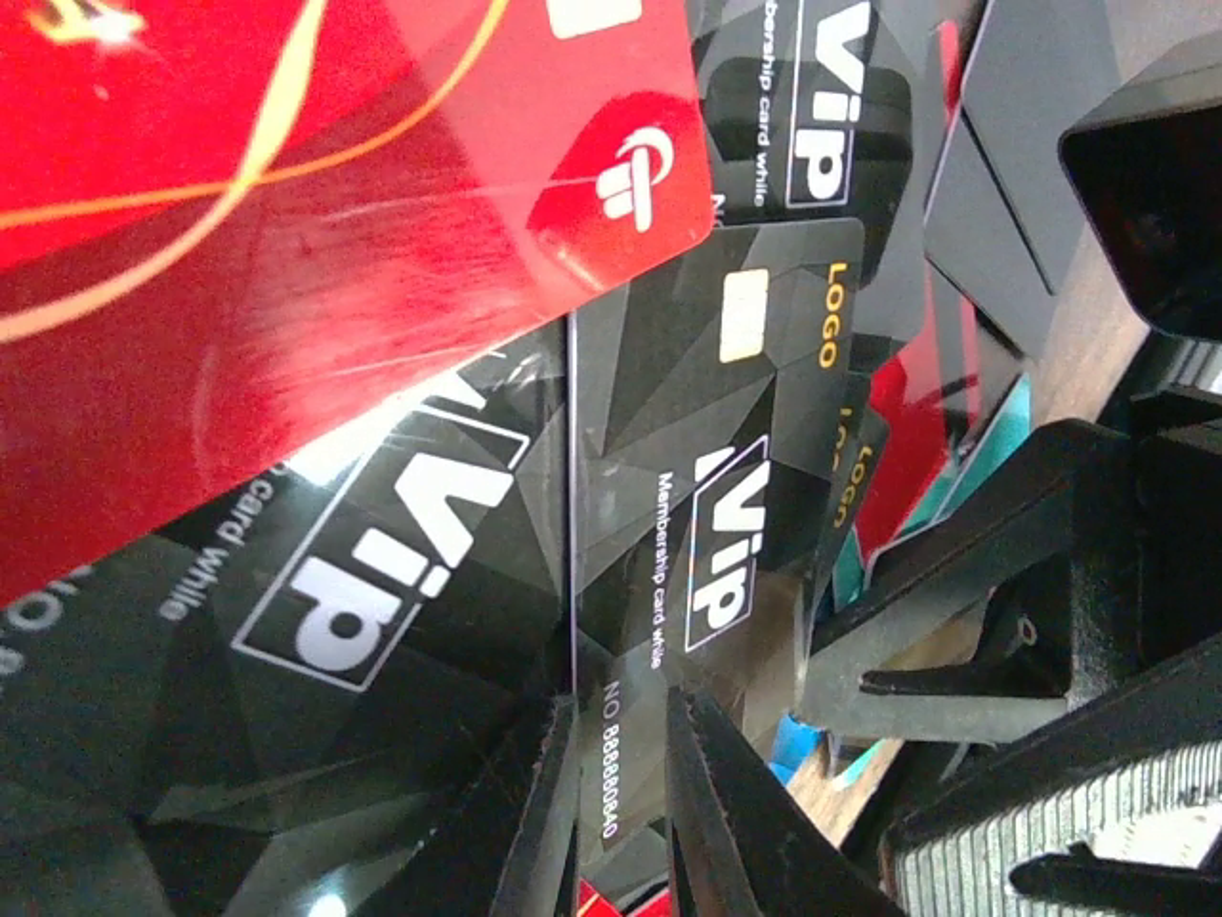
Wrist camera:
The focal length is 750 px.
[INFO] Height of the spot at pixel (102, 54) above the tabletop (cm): 0.0
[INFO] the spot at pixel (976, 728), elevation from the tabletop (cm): 2.5
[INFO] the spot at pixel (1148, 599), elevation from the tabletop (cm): 4.3
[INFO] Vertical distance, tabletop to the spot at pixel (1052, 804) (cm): 4.8
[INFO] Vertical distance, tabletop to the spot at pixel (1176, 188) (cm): 3.3
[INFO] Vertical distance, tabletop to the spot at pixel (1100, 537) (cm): 3.4
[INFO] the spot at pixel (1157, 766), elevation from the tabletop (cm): 5.6
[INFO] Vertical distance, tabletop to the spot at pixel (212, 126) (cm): 0.0
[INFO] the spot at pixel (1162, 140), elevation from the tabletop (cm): 3.1
